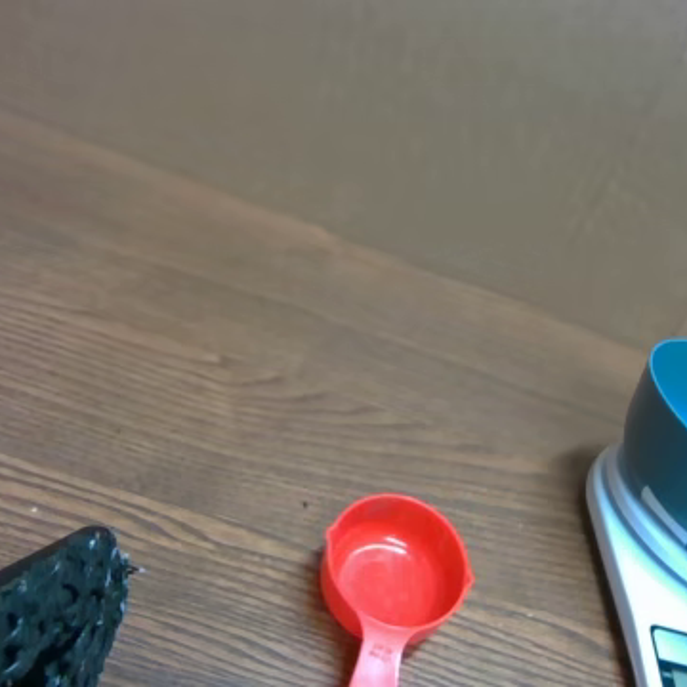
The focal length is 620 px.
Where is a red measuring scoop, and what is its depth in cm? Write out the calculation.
Pixel: (397, 581)
Edge pixels: (372, 497), (415, 642)
Size in pixels = sqrt((415 - 372)**2 + (642 - 497)**2) = 151 px
Real size ~ 6.7 cm
Depth = focal length * real size / size in pixels = 620 * 6.7 / 151 = 27.5 cm
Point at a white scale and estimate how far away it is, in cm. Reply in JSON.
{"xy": [657, 571], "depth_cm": 33.5}
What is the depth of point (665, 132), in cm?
55.4
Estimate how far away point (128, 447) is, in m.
0.302
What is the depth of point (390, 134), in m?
0.562
